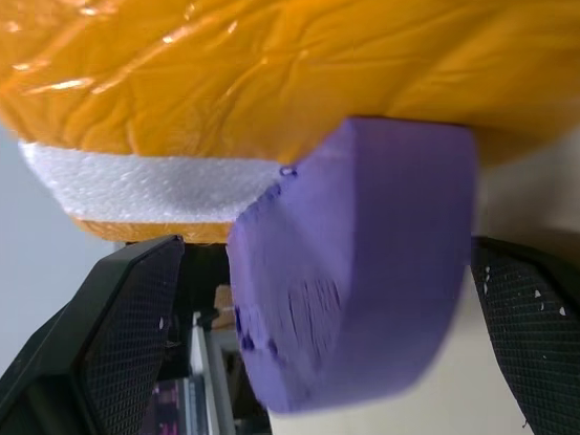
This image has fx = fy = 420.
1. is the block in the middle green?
no, it's purple
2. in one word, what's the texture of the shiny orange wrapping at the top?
wrinkled
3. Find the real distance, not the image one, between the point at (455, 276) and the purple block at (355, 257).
2.1 centimetres
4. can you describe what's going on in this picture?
a purple block with rough, chipped edges sits in the middle, between two dark gripper fingers. above it there's something wrapped in shiny orange plastic, with a fuzzy white strip beneath part of it. the background is blurry, with a pale surface and some clutter at the lower left.
